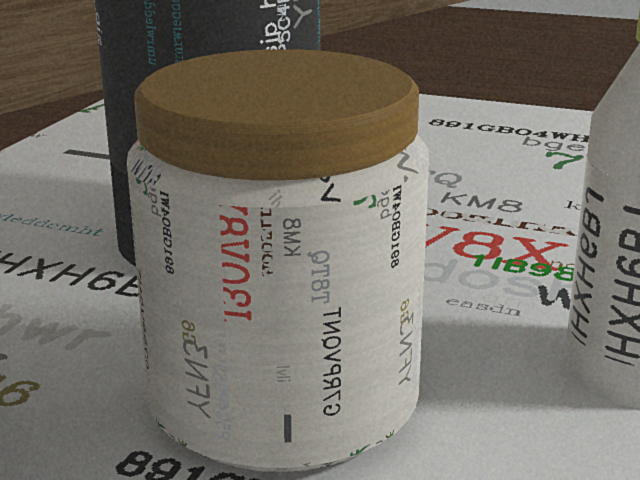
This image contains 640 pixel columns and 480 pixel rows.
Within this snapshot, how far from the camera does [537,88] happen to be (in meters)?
3.453

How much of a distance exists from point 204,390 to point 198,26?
143 millimetres

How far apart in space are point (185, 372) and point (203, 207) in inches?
2.06

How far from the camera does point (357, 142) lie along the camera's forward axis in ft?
0.837

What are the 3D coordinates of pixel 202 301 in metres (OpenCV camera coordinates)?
(-0.031, 0.016, 0.268)

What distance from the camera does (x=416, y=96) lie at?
27.5 centimetres

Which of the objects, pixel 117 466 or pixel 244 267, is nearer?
pixel 244 267

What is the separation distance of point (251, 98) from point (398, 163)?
0.043m

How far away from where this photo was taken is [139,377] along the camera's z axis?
1.112 feet

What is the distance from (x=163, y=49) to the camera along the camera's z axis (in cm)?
36.6

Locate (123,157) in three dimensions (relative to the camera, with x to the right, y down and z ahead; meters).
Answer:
(-0.077, -0.032, 0.397)

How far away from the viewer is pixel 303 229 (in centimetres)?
25.5

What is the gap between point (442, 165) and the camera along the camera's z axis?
1.714 ft

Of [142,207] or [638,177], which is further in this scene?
[638,177]

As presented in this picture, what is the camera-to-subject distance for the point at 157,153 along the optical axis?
0.265m

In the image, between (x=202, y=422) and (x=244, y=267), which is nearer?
(x=244, y=267)

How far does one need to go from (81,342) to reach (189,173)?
0.124 m

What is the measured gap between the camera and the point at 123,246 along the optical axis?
42.0 centimetres

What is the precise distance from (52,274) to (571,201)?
9.38 inches

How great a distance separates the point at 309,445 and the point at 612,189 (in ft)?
0.383

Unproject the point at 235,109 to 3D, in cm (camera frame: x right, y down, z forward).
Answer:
(-2.2, -3.3, 25.9)
